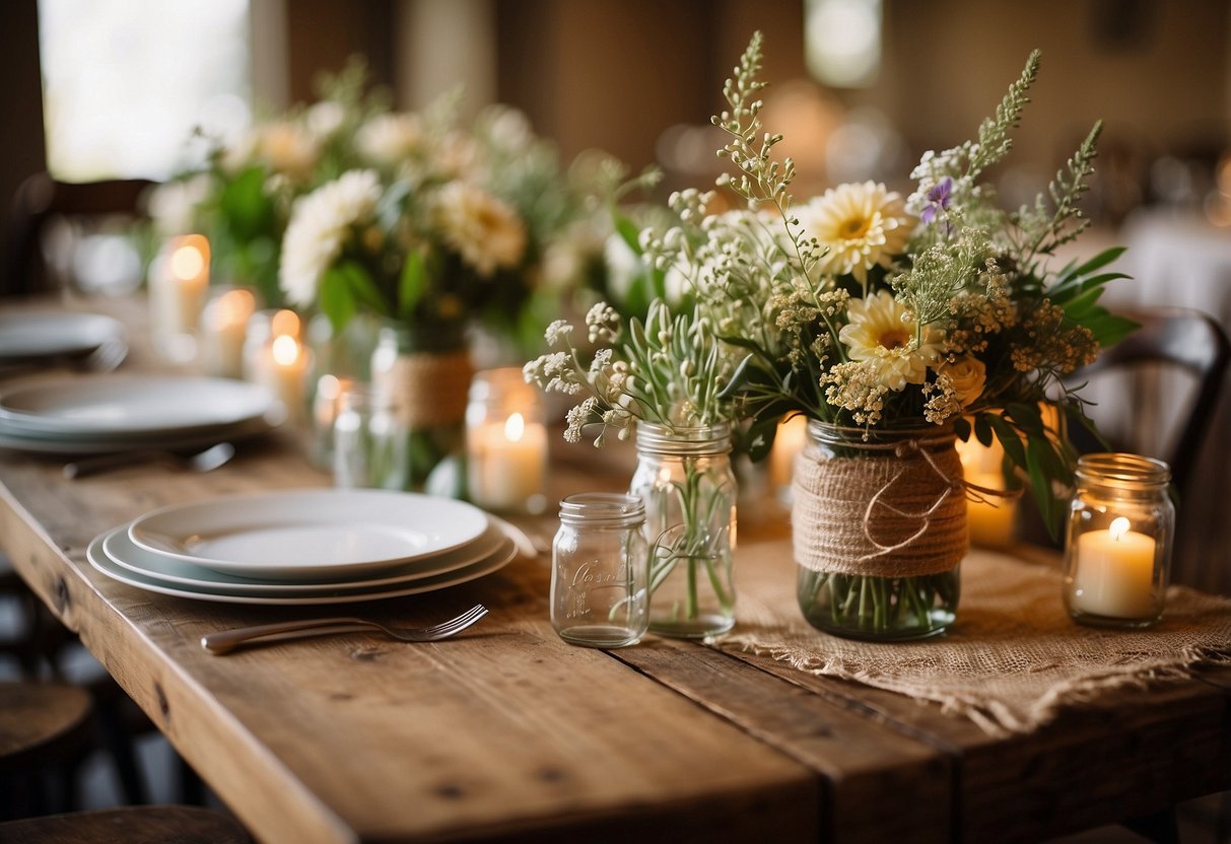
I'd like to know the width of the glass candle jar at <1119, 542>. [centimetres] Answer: approx. 7.1 cm
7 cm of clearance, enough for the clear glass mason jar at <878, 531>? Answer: no
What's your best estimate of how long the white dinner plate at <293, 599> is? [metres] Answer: approx. 0.278 m
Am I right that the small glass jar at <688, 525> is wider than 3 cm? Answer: yes
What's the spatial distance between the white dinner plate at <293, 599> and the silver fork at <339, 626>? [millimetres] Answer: approx. 36 mm
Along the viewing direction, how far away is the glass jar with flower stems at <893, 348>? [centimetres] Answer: approx. 123.9 cm
